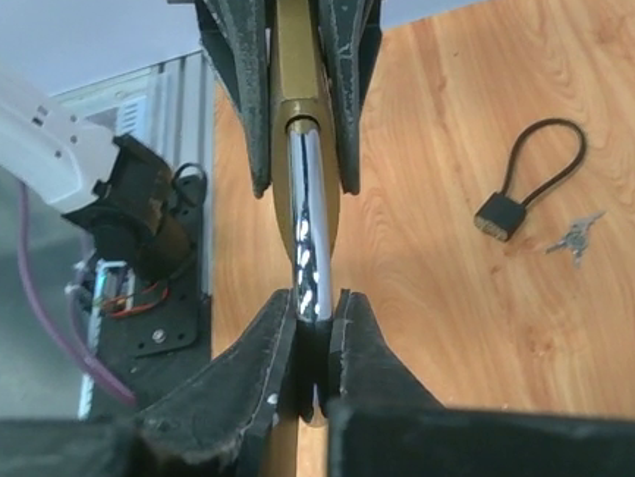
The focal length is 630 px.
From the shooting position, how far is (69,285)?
0.65 metres

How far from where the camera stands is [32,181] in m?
0.48

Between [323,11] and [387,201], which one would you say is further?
[387,201]

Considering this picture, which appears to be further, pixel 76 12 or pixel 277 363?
pixel 76 12

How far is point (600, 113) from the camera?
0.58 metres

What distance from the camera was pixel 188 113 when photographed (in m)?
0.75

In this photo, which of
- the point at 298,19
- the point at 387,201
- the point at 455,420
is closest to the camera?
the point at 455,420

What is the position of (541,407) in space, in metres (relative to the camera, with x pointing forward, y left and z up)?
(0.459, -0.166, -0.124)

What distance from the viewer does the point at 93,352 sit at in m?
0.60

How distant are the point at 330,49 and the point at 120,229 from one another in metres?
0.39

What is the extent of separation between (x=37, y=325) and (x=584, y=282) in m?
0.52

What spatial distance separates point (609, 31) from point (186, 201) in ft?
1.52

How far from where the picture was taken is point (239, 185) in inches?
26.13

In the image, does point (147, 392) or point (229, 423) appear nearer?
point (229, 423)

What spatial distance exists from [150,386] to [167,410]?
1.673 ft

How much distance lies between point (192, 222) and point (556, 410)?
383 mm

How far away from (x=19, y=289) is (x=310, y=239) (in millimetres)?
637

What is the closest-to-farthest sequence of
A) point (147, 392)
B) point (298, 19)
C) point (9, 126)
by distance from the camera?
point (298, 19) → point (9, 126) → point (147, 392)

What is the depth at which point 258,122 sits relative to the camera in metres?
0.17

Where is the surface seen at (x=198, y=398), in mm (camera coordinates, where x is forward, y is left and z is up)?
(84, 16, -21)

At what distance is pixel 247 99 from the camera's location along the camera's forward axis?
0.17m

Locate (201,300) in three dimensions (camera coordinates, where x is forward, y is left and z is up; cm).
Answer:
(60.0, 10.9, -5.8)

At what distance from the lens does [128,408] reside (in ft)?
1.81
